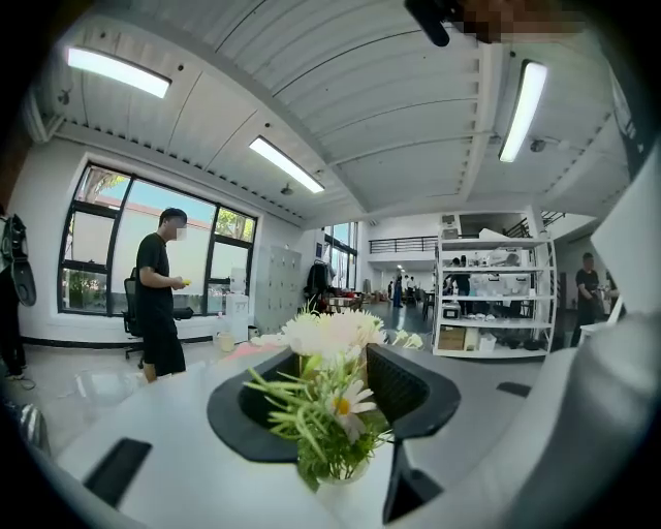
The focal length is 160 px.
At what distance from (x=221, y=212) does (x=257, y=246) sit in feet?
3.420

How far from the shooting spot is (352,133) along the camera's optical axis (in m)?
1.489

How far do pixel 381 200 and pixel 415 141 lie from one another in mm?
1645

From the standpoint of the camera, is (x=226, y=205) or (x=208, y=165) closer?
(x=208, y=165)

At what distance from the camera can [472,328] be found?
1.754 meters

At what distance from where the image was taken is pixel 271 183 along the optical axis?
256.3 centimetres

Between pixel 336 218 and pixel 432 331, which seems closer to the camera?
pixel 432 331

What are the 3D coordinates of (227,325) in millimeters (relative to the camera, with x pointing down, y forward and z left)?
(1011, 2296, 1813)

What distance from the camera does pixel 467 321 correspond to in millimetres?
1814

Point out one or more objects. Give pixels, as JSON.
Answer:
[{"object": "daisy", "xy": [345, 406]}]

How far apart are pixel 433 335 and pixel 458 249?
1542 millimetres

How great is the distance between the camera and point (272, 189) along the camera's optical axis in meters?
2.770

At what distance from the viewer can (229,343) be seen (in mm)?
2018

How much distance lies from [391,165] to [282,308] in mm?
3276

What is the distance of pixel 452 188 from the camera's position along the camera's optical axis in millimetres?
2176

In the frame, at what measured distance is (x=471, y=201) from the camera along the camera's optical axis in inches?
83.14

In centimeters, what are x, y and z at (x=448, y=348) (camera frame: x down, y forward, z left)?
(123.8, 188.2, -176.6)

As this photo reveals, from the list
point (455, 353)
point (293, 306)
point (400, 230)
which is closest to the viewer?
point (455, 353)
